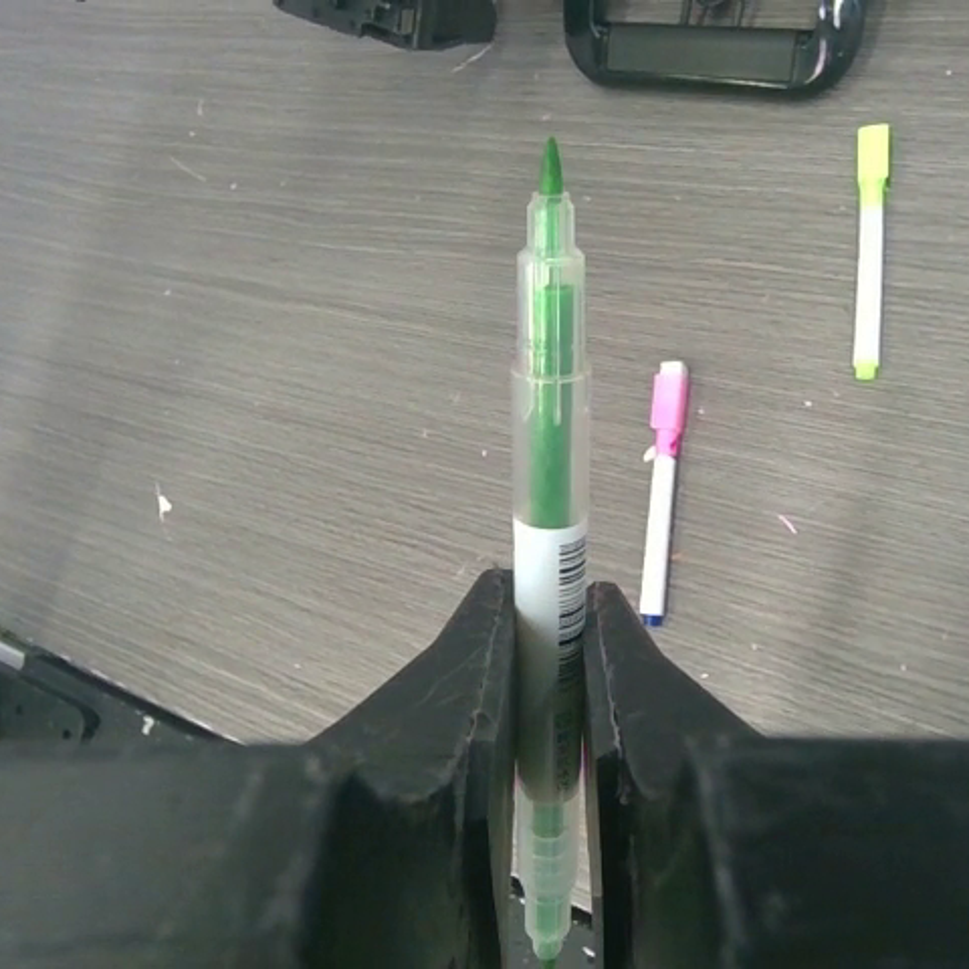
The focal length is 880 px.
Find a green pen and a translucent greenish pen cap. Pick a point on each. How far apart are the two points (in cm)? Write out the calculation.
Green pen: at (552, 372), depth: about 10.4 cm
Translucent greenish pen cap: at (873, 136), depth: about 35.9 cm
Gap across the image: about 18.5 cm
Depth gap = 35.9 - 10.4 = 25.5 cm
Distance = sqrt(gap across the image^2 + depth gap^2) = sqrt(18.5^2 + 25.5^2) = 31.5 cm
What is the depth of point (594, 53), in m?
0.404
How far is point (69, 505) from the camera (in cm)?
50.7
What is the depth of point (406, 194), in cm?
45.7
